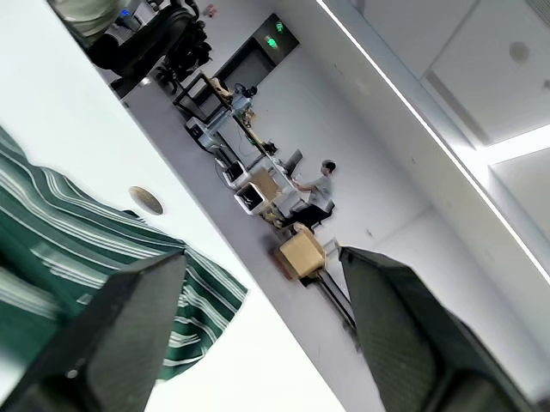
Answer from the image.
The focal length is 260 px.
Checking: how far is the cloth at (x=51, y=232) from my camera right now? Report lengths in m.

0.213 m.

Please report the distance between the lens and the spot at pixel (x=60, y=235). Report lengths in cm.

21.8 cm.

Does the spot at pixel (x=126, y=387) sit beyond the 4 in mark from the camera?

No.

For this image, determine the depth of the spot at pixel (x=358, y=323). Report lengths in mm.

93 mm.

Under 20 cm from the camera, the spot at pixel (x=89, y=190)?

No.

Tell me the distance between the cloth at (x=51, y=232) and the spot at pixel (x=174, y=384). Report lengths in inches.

6.3 in.

